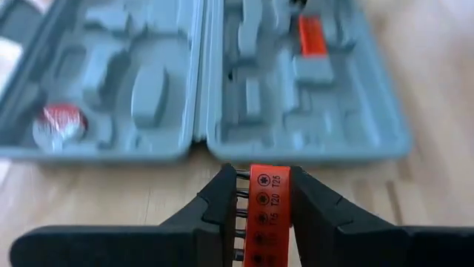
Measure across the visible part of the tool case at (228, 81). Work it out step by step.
Real size ≈ 27.2 cm
Edges: (8, 81), (391, 81)
Size in pixels = 391 - 8 = 383 px
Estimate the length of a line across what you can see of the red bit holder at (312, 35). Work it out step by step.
Real size ≈ 2.0 cm
Edges: (300, 38), (323, 34)
Size in pixels = sqrt((323 - 300)^2 + (38 - 34)^2) = 23 px
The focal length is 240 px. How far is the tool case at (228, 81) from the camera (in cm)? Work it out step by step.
Distance = focal length * real size / size in pixels = 240 * 27.2 / 383 = 17.0 cm
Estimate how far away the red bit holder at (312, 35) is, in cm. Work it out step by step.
Distance = focal length * real size / size in pixels = 240 * 2.0 / 23 = 20.9 cm
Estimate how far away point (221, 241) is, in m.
0.063
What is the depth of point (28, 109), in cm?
16.9
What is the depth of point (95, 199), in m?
0.148
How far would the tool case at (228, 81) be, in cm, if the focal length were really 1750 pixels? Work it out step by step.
Distance = focal length * real size / size in pixels = 1750 * 27.2 / 383 = 124.3 cm
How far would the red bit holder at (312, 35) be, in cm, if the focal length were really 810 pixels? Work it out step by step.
Distance = focal length * real size / size in pixels = 810 * 2.0 / 23 = 70.4 cm
